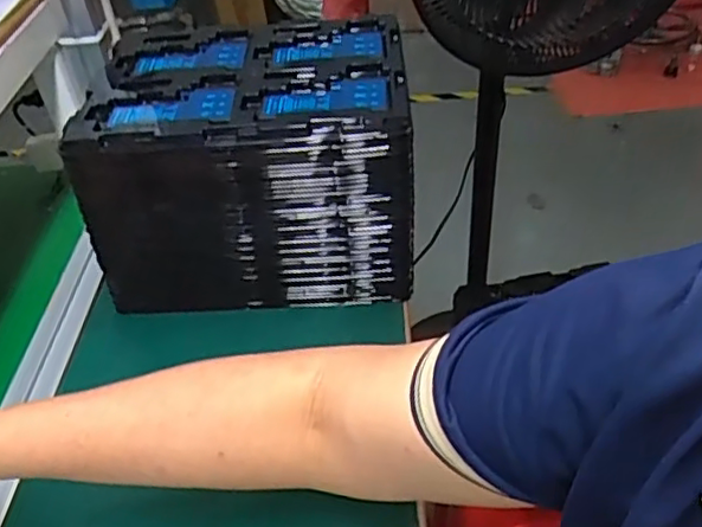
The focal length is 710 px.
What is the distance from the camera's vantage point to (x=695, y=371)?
0.745ft

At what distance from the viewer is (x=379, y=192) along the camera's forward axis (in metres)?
0.578

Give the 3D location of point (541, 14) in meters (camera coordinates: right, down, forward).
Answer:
(0.223, -0.290, 0.830)

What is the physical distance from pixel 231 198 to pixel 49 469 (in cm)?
24.7

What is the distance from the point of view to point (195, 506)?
0.498 meters

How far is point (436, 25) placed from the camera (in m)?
0.842

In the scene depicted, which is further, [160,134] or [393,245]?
[393,245]

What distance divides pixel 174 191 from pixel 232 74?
13.1 cm

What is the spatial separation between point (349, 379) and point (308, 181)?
0.700ft

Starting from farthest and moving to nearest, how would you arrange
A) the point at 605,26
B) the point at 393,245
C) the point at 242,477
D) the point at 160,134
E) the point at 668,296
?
1. the point at 605,26
2. the point at 393,245
3. the point at 160,134
4. the point at 242,477
5. the point at 668,296

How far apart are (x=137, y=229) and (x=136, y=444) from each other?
227mm

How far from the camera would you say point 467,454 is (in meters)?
0.334

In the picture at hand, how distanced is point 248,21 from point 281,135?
2.420m

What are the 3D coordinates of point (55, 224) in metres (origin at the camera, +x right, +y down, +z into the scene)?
(-0.340, -0.045, 0.821)

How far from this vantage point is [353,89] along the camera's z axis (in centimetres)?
59.1

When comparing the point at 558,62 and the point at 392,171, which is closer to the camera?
the point at 392,171

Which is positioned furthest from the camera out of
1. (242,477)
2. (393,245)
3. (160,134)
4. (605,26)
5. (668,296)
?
(605,26)

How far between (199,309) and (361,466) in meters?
0.296

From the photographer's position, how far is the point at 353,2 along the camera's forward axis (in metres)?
2.817

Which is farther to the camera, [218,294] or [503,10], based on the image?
[503,10]

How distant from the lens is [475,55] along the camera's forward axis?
2.814ft

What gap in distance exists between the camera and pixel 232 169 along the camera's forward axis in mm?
561

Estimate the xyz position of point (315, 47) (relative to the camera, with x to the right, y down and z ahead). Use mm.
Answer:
(-33, -200, 661)
